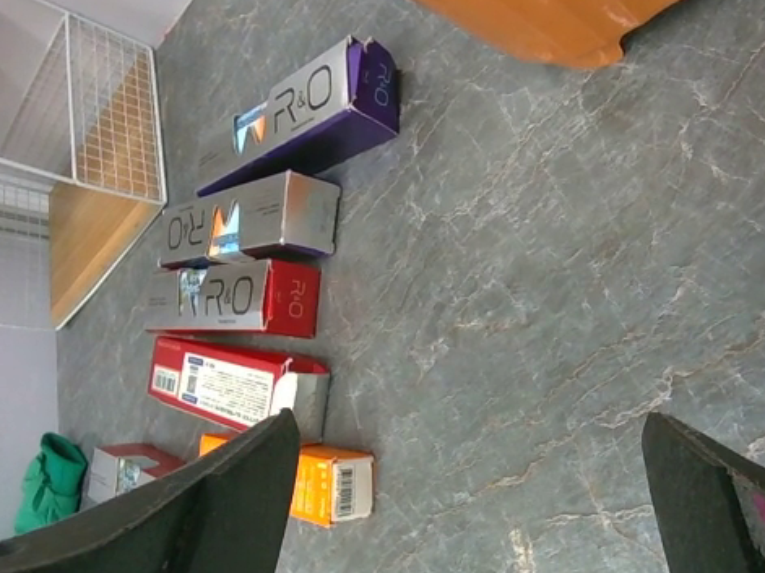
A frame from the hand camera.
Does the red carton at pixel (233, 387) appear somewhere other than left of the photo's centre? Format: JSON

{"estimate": "no"}

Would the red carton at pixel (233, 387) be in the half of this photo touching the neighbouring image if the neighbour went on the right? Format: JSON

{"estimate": "no"}

